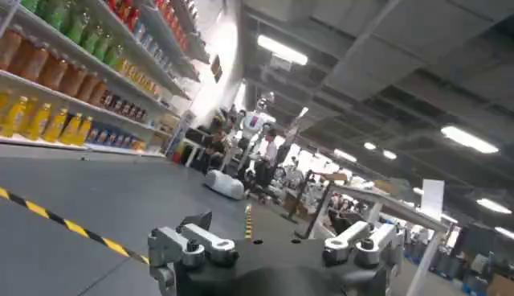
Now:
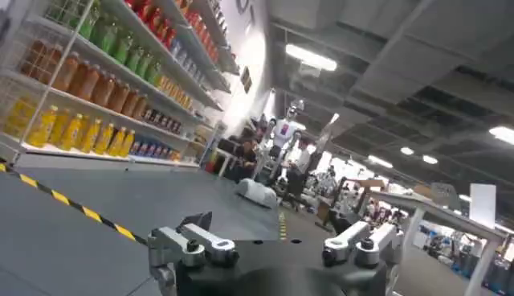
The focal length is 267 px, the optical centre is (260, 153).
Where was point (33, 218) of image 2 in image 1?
out of view
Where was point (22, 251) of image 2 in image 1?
out of view
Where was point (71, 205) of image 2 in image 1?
[13, 200]
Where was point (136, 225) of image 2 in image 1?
[90, 220]
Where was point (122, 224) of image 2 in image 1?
[73, 220]
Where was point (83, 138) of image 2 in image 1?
[29, 124]
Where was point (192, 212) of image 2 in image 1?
[154, 205]
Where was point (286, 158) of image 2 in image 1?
[254, 150]
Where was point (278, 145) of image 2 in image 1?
[247, 137]
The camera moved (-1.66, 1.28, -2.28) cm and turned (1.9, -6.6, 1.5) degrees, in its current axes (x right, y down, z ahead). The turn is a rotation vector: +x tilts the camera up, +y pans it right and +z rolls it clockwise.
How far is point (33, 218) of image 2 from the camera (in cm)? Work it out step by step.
In image 1: out of view, so can't triangulate
Estimated depth ≈ 97.4 cm
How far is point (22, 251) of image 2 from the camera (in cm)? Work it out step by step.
In image 1: out of view, so can't triangulate
Estimated depth ≈ 77.7 cm
